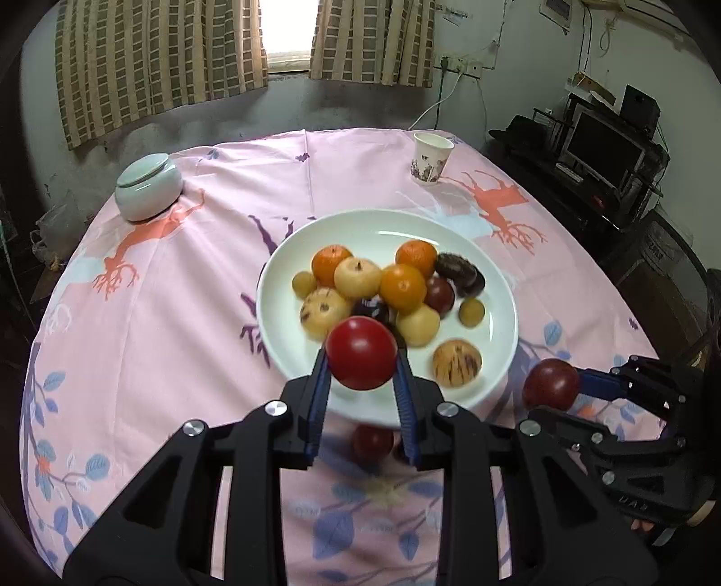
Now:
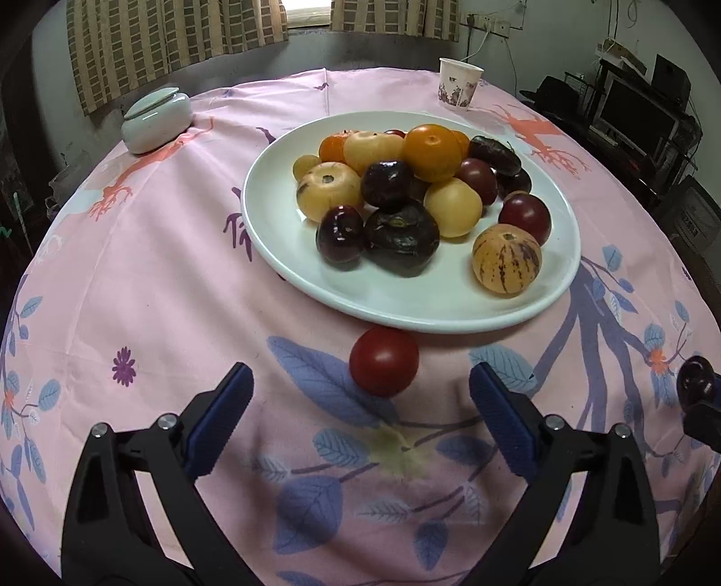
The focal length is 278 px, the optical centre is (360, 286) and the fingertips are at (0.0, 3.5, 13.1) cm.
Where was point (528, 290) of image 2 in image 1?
[471, 382]
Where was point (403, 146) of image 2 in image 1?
[380, 282]
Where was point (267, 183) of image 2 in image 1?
[273, 294]
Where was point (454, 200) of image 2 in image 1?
[418, 323]
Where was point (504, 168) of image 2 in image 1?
[460, 281]
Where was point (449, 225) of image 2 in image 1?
[415, 338]
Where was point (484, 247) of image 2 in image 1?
[440, 356]
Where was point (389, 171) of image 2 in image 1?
[371, 311]
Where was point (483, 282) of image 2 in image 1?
[437, 379]
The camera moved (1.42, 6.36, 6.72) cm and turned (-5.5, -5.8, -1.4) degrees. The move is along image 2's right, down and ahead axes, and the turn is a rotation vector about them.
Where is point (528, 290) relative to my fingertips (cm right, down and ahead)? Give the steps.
Match in image 1: (471, 382)
Lens distortion: too large to triangulate
Depth ~ 14.4 cm
Right of the camera ~ 10.1 cm
Down from the camera ~ 0.3 cm
From the fingertips = (right, down, depth) - fingertips = (10.1, 0.3, 14.4) - (0.0, 3.5, 13.1) = (10.1, -3.2, 1.3) cm
Between the fingers? no
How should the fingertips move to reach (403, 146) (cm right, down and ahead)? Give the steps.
Match in image 1: (380, 282)
Lens distortion: too large to triangulate
Depth ~ 14.8 cm
Right of the camera ~ 2.5 cm
Down from the camera ~ -8.2 cm
From the fingertips = (right, down, depth) - fingertips = (2.5, -8.2, 14.8) - (0.0, 3.5, 13.1) = (2.5, -11.7, 1.7) cm
Between the fingers? no
